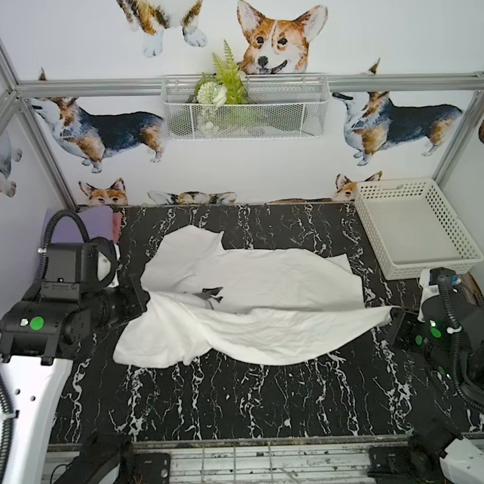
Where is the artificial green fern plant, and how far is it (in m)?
(224, 86), 0.834 m
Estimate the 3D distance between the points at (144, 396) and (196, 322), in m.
0.259
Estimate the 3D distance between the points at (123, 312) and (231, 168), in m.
0.703
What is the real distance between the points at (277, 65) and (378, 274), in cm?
62.8
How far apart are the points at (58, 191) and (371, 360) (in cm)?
101.7
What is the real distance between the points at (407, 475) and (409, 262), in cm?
49.2
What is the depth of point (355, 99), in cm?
100.7
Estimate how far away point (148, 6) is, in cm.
82.3
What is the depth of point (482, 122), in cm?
101.7
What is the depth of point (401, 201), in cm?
123.3
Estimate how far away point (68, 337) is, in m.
0.433
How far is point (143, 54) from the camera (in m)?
0.901
